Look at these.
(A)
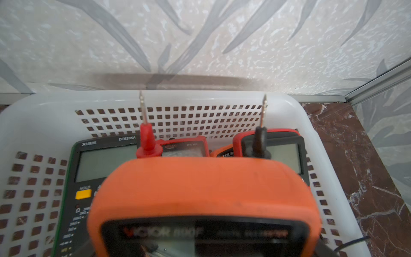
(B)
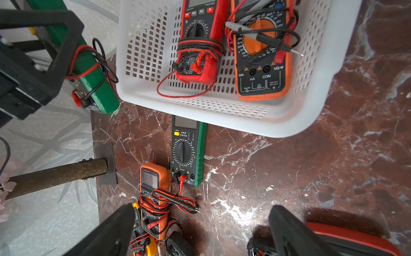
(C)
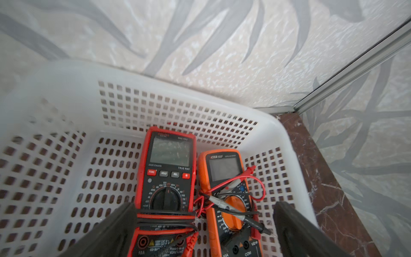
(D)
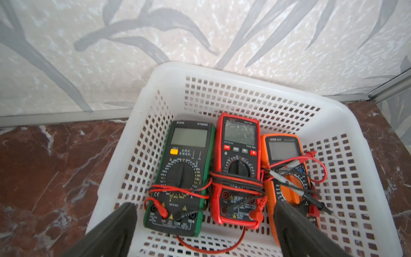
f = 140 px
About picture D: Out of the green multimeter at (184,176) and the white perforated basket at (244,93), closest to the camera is the green multimeter.
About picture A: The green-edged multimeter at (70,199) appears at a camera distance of 14 centimeters.
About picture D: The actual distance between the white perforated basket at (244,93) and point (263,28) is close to 10 centimeters.
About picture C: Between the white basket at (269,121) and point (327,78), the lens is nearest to the white basket at (269,121).
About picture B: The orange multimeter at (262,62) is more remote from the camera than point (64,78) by 6 centimeters.
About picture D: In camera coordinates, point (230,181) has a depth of 21 centimeters.
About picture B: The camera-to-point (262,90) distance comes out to 21 centimeters.
